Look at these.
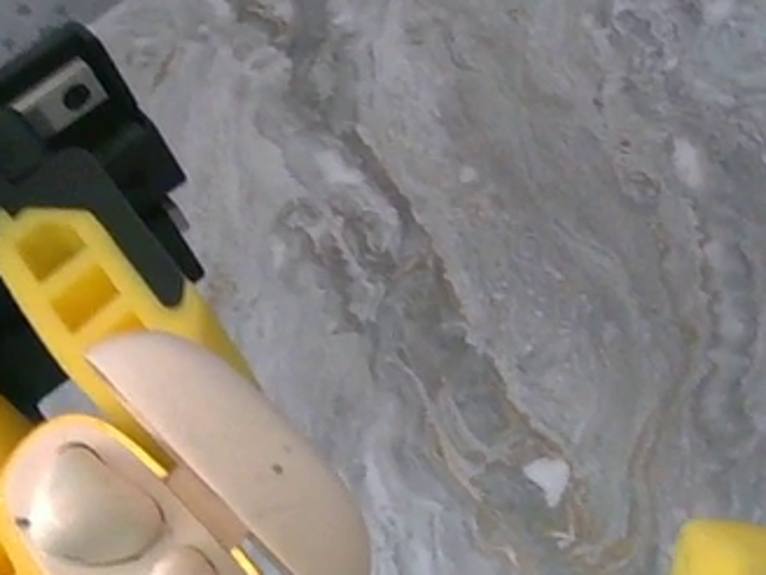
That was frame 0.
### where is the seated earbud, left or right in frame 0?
left

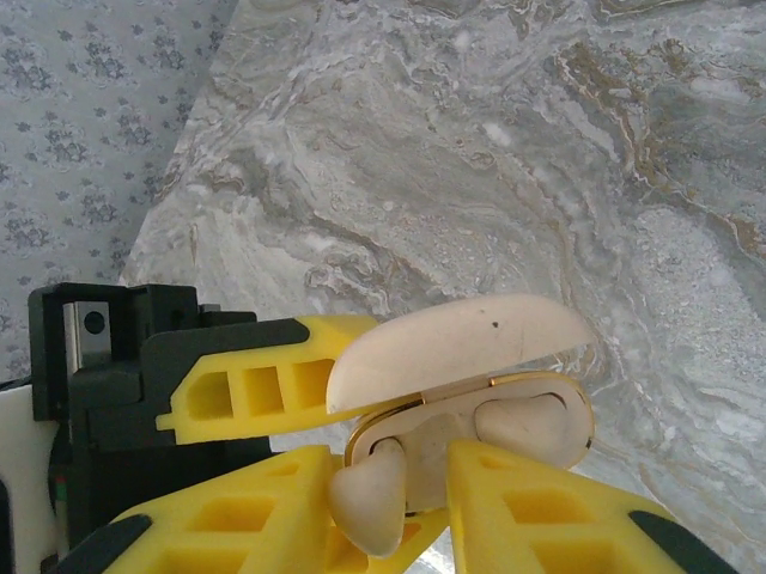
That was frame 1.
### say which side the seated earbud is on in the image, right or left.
right

